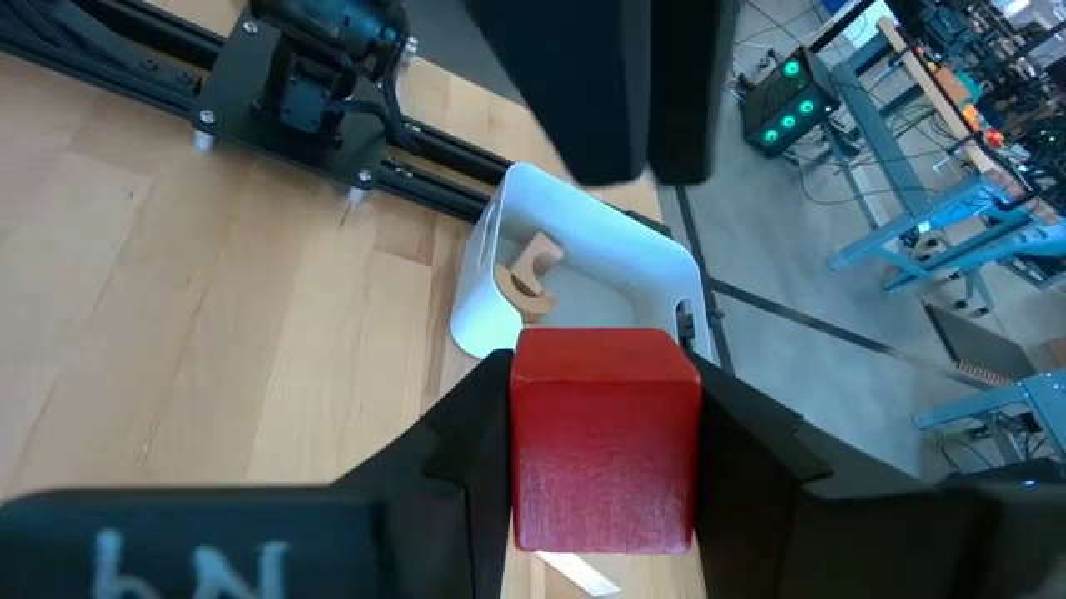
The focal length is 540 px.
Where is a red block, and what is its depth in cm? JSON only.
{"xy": [605, 381], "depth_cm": 8.6}
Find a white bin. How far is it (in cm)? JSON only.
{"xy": [623, 277], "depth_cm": 50.7}
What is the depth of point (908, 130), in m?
3.18
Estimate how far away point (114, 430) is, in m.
0.27
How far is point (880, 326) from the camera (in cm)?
297.6
